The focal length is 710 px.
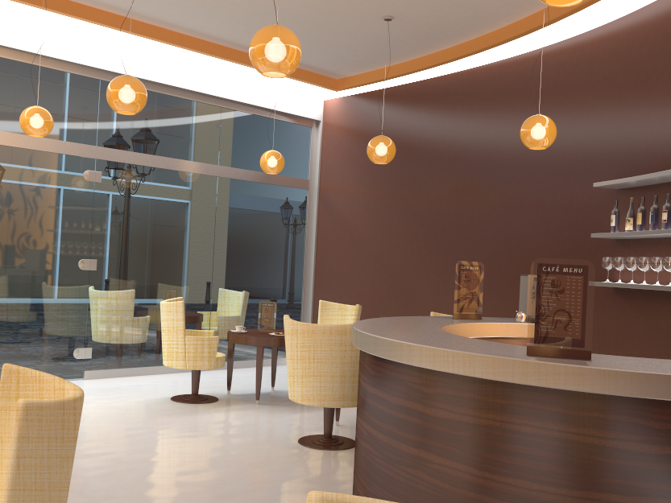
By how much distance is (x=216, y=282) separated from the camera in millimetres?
9216

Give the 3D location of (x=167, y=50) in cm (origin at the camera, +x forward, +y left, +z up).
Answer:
(847, 198, 238)

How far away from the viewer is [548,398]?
284 cm

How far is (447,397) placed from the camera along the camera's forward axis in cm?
313

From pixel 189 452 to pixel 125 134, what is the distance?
439 cm

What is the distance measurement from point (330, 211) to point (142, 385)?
3.66 metres

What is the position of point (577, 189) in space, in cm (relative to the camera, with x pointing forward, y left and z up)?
(685, -232, 59)

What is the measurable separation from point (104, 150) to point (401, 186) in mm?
3616

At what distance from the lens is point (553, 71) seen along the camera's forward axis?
7.24 m

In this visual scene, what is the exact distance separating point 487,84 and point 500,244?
1825mm

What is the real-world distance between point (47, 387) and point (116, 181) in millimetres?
6083

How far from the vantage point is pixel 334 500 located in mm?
1304

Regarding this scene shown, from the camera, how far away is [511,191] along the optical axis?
7.67 m

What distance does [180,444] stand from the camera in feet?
18.0

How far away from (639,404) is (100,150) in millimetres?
6831

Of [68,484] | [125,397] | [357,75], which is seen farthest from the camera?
[357,75]

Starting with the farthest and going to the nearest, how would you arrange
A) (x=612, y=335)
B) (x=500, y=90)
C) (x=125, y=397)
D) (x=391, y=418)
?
(x=500, y=90) > (x=125, y=397) > (x=612, y=335) > (x=391, y=418)

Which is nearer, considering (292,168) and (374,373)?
(374,373)

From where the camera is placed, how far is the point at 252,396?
7.58m

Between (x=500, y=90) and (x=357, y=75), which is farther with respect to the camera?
(x=357, y=75)

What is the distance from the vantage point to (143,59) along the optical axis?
27.4ft

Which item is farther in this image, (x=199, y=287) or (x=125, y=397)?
(x=199, y=287)

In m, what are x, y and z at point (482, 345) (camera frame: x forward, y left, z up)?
(3.31, -0.68, -0.44)
